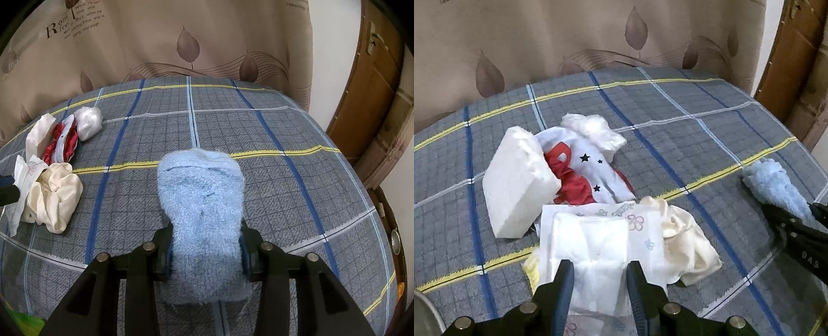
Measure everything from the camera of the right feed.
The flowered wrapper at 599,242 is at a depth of 4.8 inches.
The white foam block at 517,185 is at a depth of 5.7 inches.
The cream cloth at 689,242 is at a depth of 5.3 inches.
